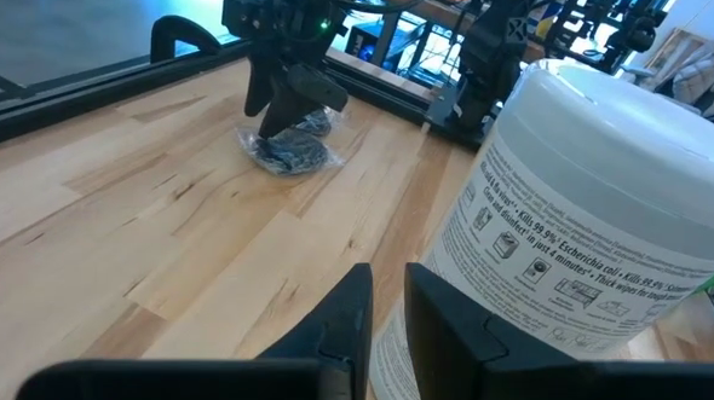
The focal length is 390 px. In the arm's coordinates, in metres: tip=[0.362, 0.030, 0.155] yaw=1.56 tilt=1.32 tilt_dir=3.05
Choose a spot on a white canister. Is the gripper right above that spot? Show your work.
White canister: at (574, 221)
Where the gripper would land: below the picture
Offset right in the picture ≈ 0.066 m
Offset up in the picture ≈ 0.035 m
Picture right, in the arm's axes = (cos(yaw), sin(yaw)) = (cos(1.56), sin(1.56)) = (0.011, 1.000)
Picture up, in the arm's axes = (-sin(yaw), cos(yaw)) = (-1.000, 0.011)
Move = offset right × picture right + offset up × picture up = 0.066 × (0.011, 1.000) + 0.035 × (-1.000, 0.011) = (-0.034, 0.066) m
Goal = tip + move = (0.362, 0.030) + (-0.034, 0.066) = (0.328, 0.096) m
Length of the move = √((-0.034)² + 0.066²) = 0.074 m
Lined up (within 0.02 m)? 0.074 ≥ 0.02, so no
